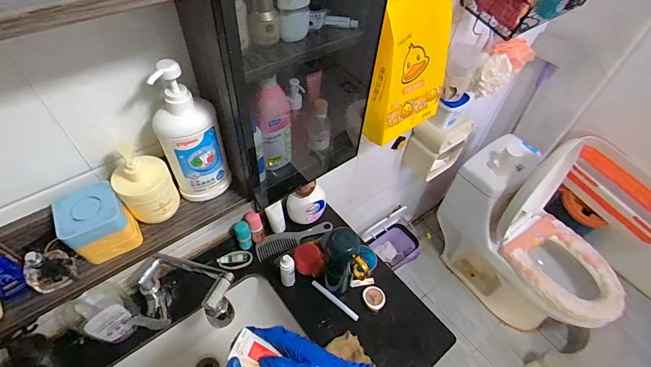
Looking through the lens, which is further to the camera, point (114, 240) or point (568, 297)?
point (568, 297)

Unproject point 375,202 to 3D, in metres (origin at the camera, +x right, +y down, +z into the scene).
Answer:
(0.236, 0.089, 1.608)

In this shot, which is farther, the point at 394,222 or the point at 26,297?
the point at 394,222

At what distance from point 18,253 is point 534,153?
1546 mm

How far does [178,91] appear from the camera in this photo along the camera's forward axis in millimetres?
460

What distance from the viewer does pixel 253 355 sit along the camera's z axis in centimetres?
46.2

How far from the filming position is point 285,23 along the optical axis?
0.47 metres

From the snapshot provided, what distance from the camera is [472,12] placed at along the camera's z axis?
0.85m

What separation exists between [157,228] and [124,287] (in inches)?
9.81

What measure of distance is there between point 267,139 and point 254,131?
0.110 ft

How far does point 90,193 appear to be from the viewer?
490 millimetres

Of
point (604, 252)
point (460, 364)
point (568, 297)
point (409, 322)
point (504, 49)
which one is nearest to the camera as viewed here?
point (409, 322)

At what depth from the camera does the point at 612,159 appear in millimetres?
1543

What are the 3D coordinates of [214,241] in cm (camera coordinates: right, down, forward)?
(-26.8, 13.9, 82.5)

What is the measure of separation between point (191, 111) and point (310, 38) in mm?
208

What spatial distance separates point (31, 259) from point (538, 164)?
1511 mm

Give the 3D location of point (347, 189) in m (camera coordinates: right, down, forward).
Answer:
(0.101, 0.027, 1.601)

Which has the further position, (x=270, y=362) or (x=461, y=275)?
(x=461, y=275)

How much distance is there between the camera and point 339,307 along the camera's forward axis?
2.595 ft

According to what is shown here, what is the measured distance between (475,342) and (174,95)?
1.62m

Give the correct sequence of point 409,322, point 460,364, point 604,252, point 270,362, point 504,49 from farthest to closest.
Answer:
point 604,252 > point 460,364 > point 504,49 > point 409,322 > point 270,362

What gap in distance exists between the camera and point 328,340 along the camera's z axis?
0.78 meters

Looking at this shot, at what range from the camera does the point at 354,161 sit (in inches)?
59.91
